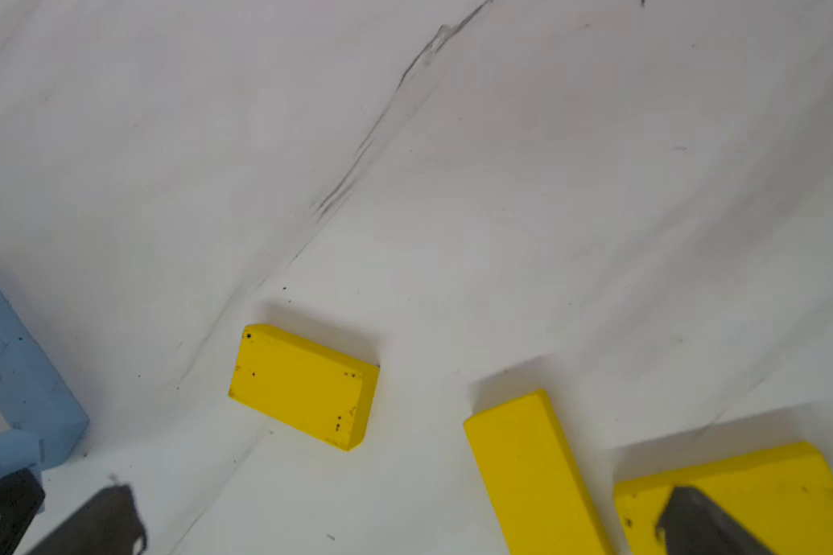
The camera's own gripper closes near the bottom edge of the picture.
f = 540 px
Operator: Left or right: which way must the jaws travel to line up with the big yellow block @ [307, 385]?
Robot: left
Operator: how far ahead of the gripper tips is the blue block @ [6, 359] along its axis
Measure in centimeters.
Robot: 16.2 centimeters
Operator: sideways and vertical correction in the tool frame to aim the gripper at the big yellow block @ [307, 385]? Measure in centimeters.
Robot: left by 3.7 centimeters and down by 6.8 centimeters
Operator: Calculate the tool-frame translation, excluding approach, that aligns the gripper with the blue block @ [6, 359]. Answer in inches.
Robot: left by 8.2 inches and down by 4.1 inches
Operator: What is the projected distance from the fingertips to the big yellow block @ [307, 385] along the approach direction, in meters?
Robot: 0.107 meters
